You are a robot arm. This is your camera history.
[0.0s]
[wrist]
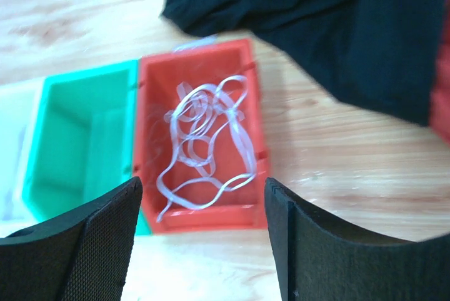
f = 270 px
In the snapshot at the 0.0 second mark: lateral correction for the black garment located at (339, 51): 13.7 cm right
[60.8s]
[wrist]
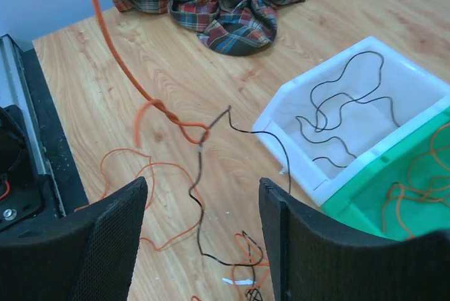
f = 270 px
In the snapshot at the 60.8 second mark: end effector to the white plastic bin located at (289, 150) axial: 11.0 cm
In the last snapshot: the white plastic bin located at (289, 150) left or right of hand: right
